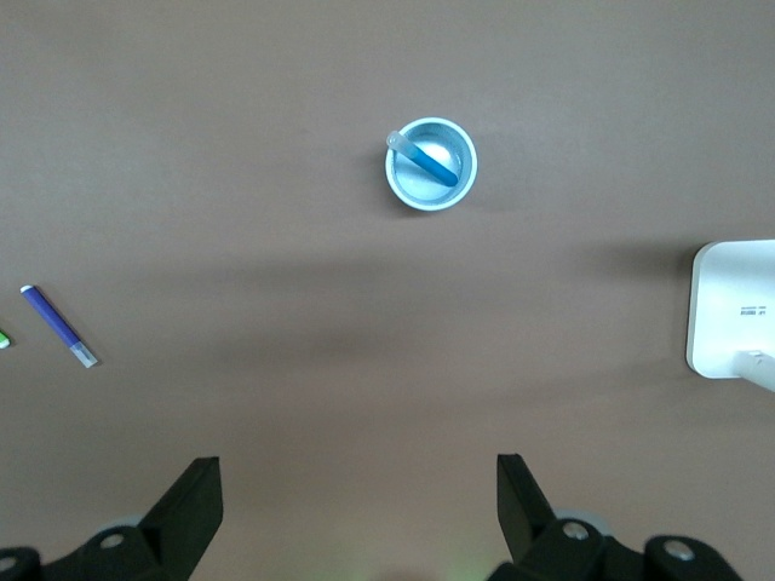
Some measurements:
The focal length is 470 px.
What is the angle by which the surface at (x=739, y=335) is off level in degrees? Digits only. 1
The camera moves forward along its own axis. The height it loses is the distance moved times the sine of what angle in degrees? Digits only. 78
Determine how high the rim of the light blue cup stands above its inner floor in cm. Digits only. 8.7
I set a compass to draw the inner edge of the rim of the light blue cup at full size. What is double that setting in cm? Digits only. 8.1
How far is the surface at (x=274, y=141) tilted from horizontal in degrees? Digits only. 0
